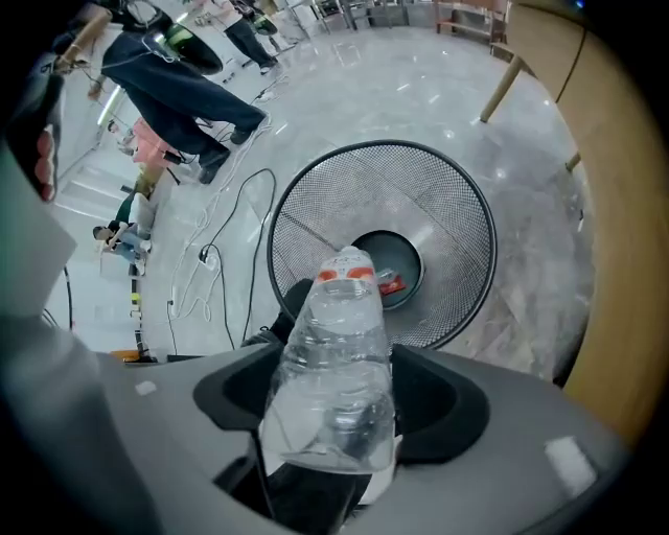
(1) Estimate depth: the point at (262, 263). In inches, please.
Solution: 22 in
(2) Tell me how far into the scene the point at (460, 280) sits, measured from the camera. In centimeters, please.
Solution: 33 cm
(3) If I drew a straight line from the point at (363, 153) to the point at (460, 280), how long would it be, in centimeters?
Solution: 49 cm
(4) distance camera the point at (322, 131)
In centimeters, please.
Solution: 54 cm
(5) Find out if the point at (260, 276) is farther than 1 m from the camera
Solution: no
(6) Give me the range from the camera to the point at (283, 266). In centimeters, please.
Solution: 51 cm
